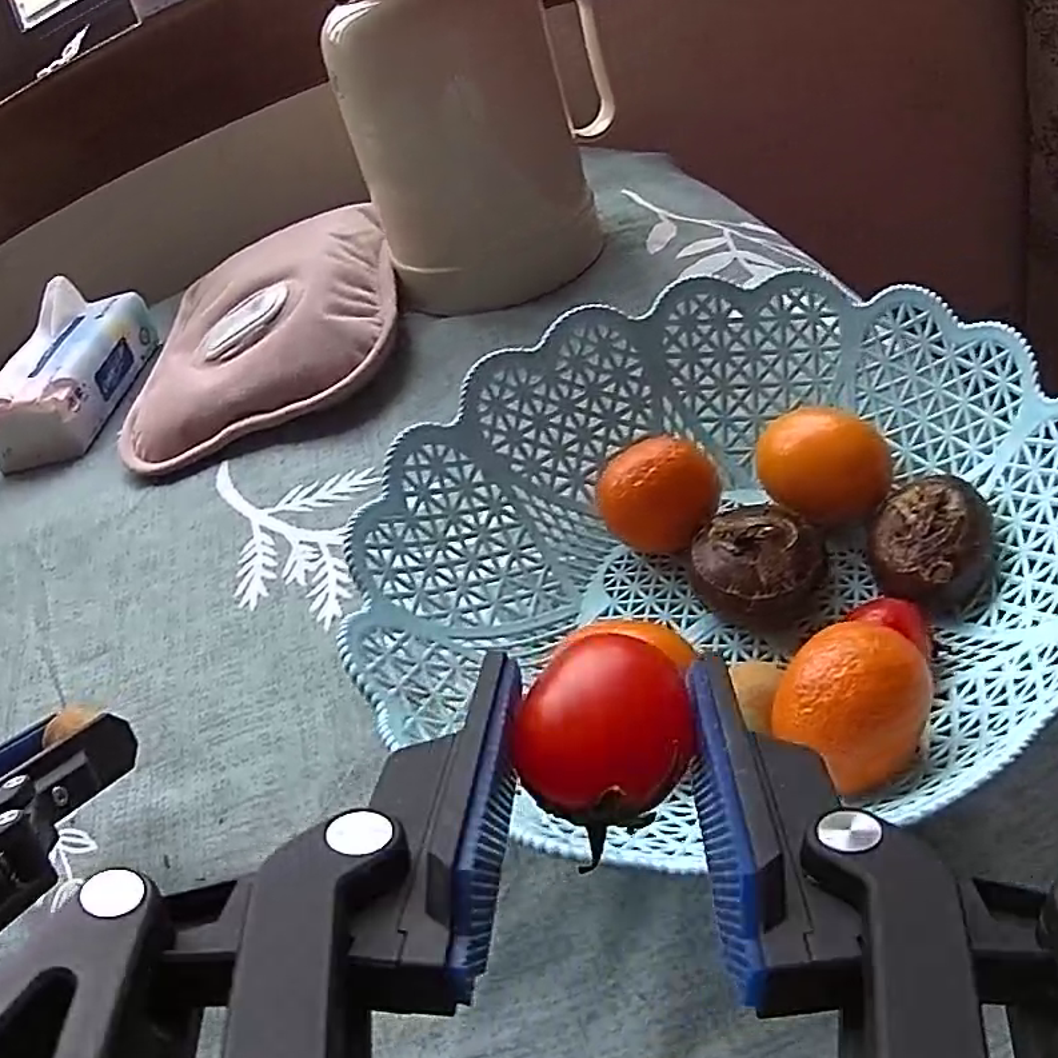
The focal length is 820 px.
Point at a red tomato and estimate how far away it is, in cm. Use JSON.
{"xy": [602, 733], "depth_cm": 10.1}
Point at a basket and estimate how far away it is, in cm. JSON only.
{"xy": [739, 327], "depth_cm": 29.7}
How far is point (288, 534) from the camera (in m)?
0.33
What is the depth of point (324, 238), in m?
0.46
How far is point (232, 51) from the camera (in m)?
0.55
